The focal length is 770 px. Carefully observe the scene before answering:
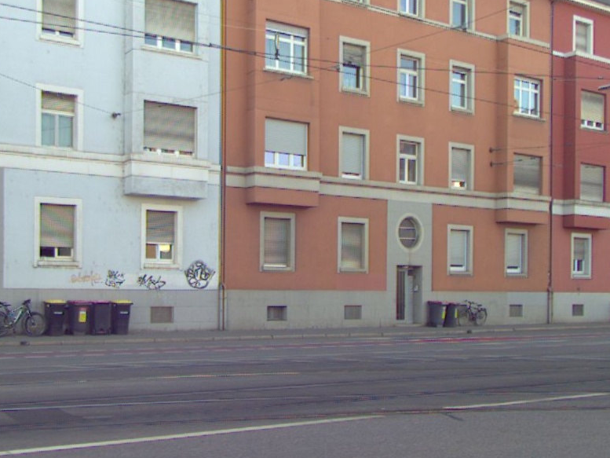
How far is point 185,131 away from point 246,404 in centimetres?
1815

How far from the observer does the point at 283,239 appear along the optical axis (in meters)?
29.1

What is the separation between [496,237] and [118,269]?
18.5 meters

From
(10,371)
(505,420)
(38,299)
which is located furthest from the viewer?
(38,299)

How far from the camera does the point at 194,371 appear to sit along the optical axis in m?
12.4

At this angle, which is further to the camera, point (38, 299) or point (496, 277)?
point (496, 277)

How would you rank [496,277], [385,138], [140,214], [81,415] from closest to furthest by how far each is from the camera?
[81,415] → [140,214] → [385,138] → [496,277]

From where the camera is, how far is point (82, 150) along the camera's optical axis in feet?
79.4

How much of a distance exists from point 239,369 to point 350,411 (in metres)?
4.41

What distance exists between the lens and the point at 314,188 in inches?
1158

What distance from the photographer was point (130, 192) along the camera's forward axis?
25.2 m

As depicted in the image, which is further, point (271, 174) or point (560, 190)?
point (560, 190)

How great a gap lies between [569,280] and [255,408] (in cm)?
3321

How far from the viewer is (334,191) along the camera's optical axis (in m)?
30.5

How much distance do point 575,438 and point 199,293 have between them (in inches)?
791

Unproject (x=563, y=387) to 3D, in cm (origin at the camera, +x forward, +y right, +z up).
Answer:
(1148, 365, -220)

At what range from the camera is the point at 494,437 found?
7456mm

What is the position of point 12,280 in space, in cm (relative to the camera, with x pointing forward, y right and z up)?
(2263, -892, -149)

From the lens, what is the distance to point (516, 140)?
36.4 m

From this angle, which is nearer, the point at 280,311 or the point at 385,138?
the point at 280,311

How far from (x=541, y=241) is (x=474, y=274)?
480cm

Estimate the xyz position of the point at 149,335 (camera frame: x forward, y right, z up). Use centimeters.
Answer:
(2346, -484, -316)

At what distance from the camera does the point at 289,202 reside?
93.6 ft
